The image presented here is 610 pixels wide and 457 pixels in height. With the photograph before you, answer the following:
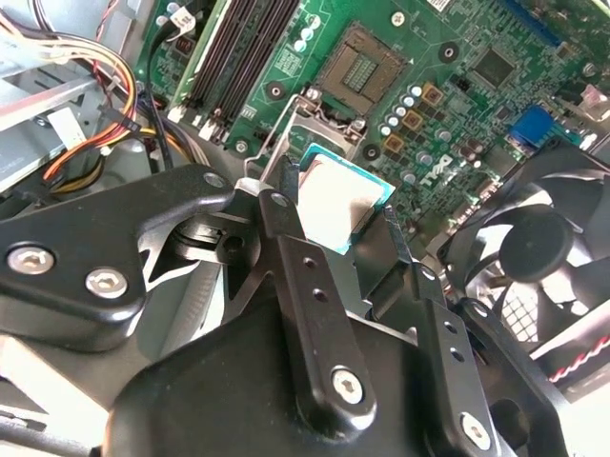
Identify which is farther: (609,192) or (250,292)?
(609,192)

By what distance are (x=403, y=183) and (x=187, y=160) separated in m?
0.154

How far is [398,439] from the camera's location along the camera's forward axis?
67mm

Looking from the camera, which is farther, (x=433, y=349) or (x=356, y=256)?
(x=356, y=256)

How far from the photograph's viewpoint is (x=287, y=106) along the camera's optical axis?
0.236 meters

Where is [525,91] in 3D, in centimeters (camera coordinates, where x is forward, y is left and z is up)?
(23.5, -13.9, 8.5)

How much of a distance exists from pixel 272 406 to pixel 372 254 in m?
0.089

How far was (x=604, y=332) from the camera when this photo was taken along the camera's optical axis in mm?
133

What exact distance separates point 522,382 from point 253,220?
8.4 cm

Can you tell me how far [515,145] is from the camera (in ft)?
0.819

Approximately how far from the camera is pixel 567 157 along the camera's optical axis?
187 mm

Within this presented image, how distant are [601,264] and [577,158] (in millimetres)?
59

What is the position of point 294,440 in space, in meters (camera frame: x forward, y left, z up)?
(0.057, 0.002, -0.033)

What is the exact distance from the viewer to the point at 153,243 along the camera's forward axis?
87 millimetres

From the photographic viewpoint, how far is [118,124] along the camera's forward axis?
0.206 metres

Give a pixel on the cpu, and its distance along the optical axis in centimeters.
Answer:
(340, 200), 14.8 centimeters

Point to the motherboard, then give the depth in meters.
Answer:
[448, 87], 0.234 meters

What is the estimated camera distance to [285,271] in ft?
0.268

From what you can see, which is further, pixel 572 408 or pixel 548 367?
pixel 548 367
